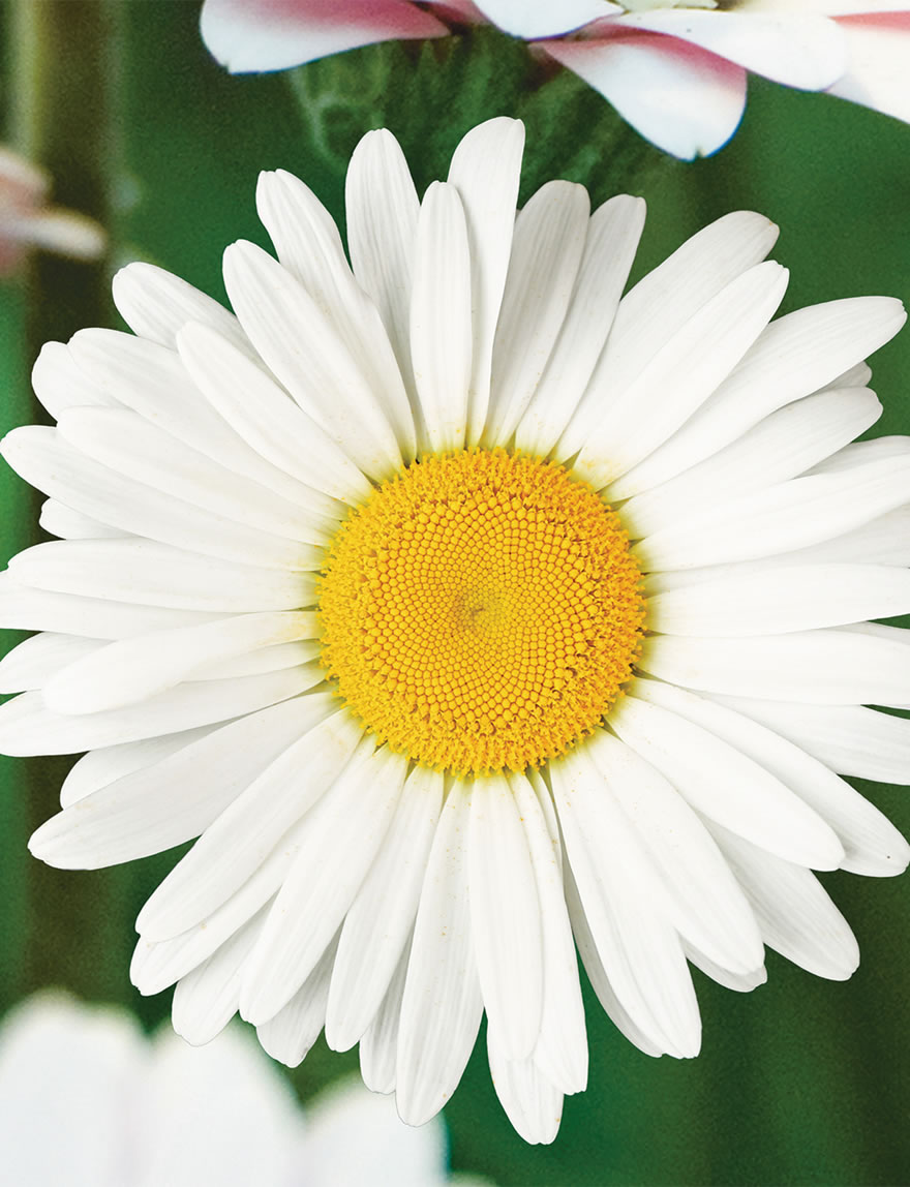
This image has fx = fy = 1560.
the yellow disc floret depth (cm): 11.5
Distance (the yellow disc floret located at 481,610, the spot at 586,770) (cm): 1.4
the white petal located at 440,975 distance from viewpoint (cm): 11.3
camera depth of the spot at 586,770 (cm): 11.6
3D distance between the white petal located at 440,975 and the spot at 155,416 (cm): 4.5
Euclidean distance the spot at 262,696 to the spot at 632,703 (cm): 2.8
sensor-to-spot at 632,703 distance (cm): 11.5
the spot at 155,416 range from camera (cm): 11.0
